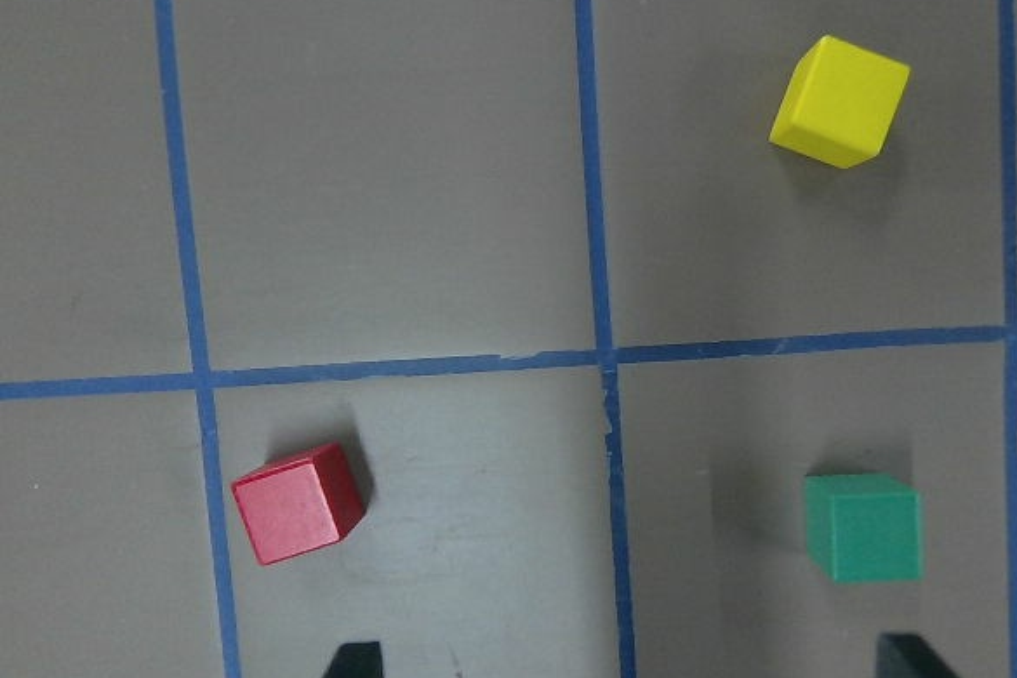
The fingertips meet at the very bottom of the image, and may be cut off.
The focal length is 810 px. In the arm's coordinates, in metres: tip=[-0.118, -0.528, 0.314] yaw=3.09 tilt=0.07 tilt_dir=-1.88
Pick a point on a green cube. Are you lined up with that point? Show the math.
Green cube: at (863, 515)
Spot straight below the gripper: (577, 437)
Error right in the picture: about 0.152 m
Error up in the picture: about -0.038 m
Picture right, in the arm's axes = (cos(yaw), sin(yaw)) = (cos(3.09), sin(3.09)) = (-0.999, 0.052)
Picture up, in the arm's axes = (-sin(yaw), cos(yaw)) = (-0.052, -0.999)
Move = error right * picture right + error up * picture up = 0.152 * (-0.999, 0.052) + (-0.038) * (-0.052, -0.999) = (-0.150, 0.046) m
Target = tip + move = (-0.118, -0.528) + (-0.150, 0.046) = (-0.268, -0.482) m
Distance to move = sqrt((-0.150)^2 + 0.046^2) = 0.157 m
Lined up (within 0.02 m)? 0.157 >= 0.02, so no
